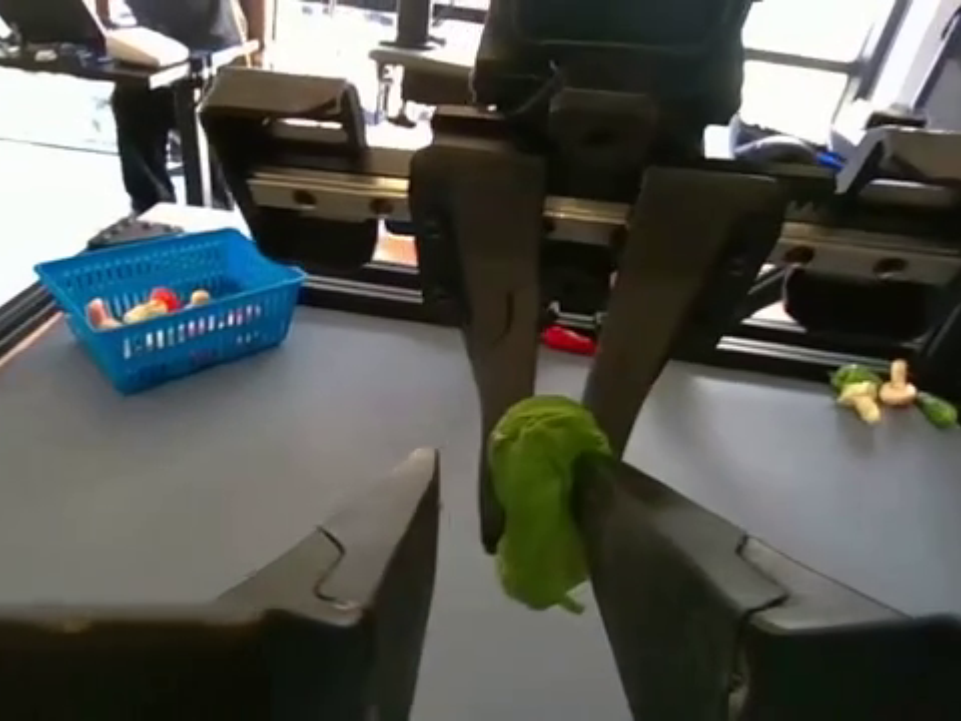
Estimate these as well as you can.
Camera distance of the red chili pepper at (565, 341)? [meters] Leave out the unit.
0.538
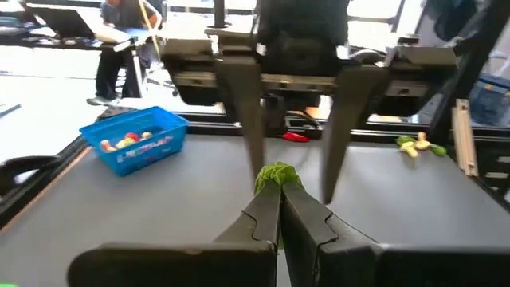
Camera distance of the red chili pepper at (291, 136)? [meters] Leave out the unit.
0.543
